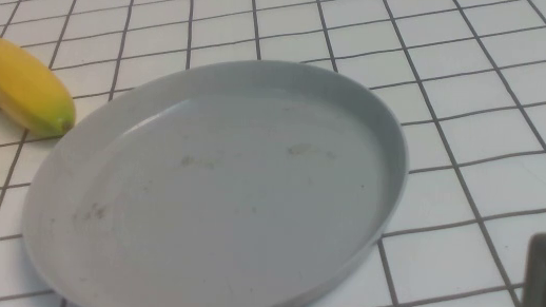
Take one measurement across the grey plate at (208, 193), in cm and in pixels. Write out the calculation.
True size ≈ 19.0 cm
Opposite edges: (25, 246), (406, 151)
Apparent size = sqrt((406 - 25)^2 + (246 - 151)^2) = 393 px
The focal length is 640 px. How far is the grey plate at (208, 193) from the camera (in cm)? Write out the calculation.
Depth = focal length * true size / apparent size = 640 * 19.0 / 393 = 30.9 cm
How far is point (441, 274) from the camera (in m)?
0.289
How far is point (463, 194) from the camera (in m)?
0.326
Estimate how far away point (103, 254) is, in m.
0.314
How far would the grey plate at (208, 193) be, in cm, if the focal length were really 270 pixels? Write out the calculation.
Depth = focal length * true size / apparent size = 270 * 19.0 / 393 = 13.1 cm
